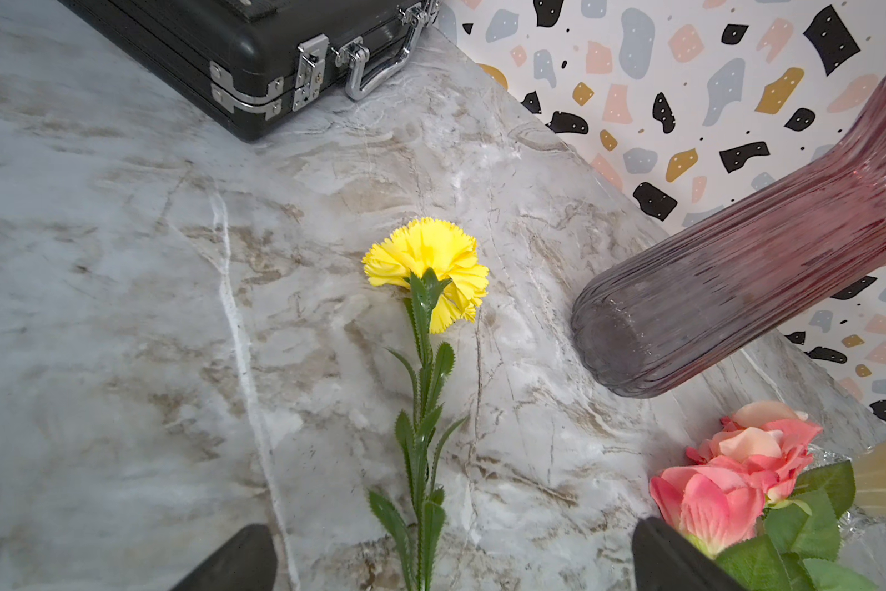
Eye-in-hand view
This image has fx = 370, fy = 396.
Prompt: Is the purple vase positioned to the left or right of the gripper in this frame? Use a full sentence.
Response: With the gripper as reference, the purple vase sits to the right.

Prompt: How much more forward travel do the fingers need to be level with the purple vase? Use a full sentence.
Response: The approach depth from the fingertips to the purple vase is about 5.1 inches.

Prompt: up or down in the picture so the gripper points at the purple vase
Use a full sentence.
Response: In the wrist camera frame, the gripper points at the purple vase by going up.

